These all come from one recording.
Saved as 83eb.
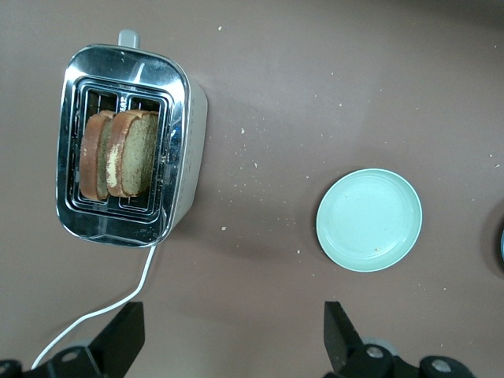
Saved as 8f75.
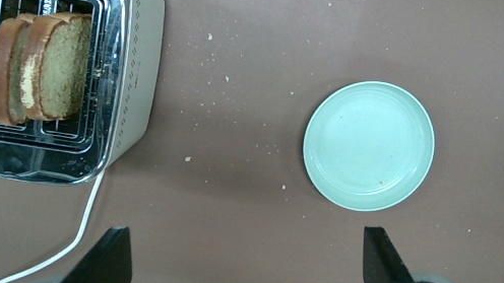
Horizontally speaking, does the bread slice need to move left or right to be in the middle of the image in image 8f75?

Right

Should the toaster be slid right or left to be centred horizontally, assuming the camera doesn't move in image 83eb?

Right

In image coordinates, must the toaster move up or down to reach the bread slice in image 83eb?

Down

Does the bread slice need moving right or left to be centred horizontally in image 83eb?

Right

